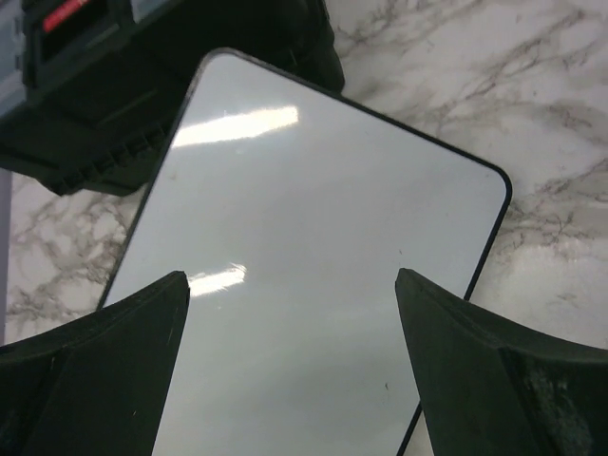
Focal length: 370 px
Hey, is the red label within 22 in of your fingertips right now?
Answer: yep
